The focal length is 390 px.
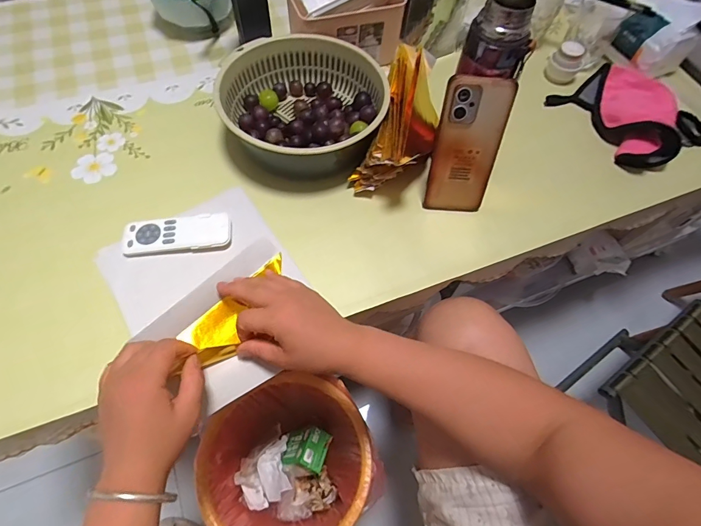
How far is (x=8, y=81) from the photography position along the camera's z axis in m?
0.601

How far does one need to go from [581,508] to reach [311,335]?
0.815ft

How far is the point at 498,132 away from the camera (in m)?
0.452

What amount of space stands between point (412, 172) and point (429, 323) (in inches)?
8.26

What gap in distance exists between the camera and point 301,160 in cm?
53.1

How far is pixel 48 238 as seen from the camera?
480 mm

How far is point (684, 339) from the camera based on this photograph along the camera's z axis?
2.305 feet

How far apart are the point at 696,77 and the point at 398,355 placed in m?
0.754

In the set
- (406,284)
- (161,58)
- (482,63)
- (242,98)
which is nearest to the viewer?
(482,63)

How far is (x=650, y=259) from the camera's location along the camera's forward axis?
1078 millimetres

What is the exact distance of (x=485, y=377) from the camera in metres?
0.383

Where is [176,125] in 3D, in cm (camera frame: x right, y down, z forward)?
(-25.8, -20.5, 57.9)

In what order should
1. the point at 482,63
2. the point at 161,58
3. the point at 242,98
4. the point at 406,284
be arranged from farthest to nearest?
the point at 161,58
the point at 242,98
the point at 406,284
the point at 482,63

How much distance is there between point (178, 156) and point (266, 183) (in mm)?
136

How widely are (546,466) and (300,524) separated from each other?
0.462 meters

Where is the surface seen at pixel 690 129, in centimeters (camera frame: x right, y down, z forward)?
(52.3, -20.4, 59.9)

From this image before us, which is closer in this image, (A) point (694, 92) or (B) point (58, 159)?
(B) point (58, 159)

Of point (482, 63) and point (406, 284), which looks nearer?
point (482, 63)

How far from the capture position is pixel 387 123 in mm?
497

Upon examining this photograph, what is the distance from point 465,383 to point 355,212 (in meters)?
0.253

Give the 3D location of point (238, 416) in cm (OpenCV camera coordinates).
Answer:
(-17.9, 24.4, 61.9)

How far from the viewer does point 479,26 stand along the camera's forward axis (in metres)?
0.402

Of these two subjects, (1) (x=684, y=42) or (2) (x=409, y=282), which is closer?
(2) (x=409, y=282)
